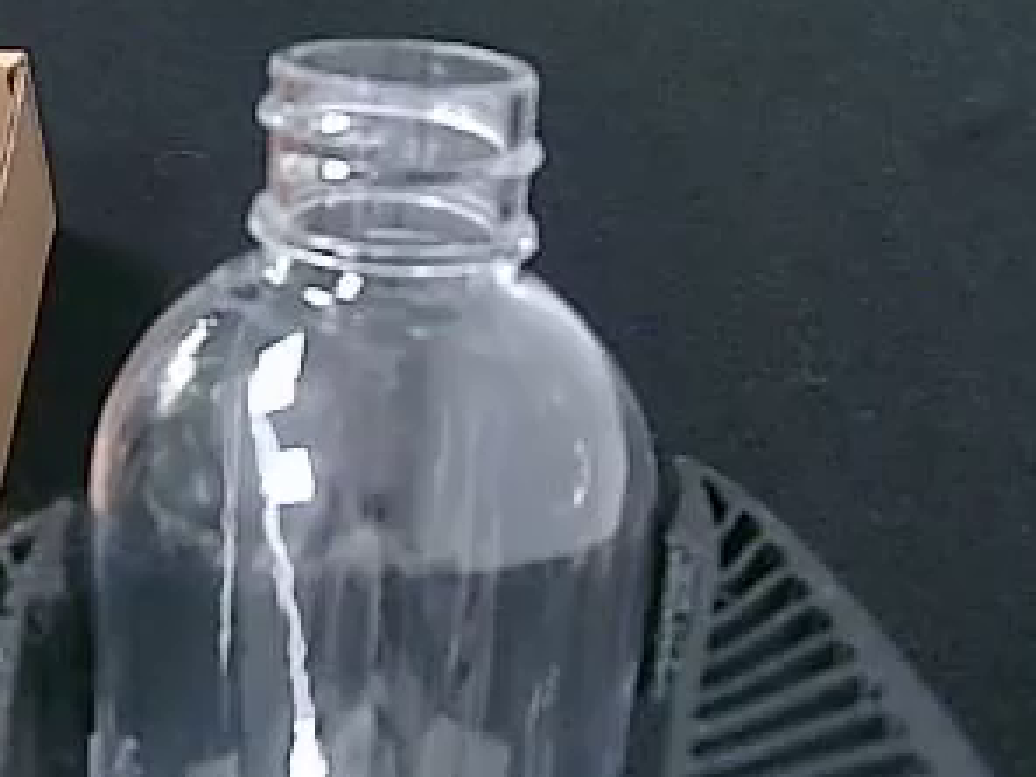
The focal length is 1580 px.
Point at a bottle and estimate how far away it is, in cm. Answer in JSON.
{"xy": [376, 456], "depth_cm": 11.2}
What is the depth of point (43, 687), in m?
0.115
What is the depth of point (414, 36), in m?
0.420
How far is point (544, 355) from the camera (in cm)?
11.9
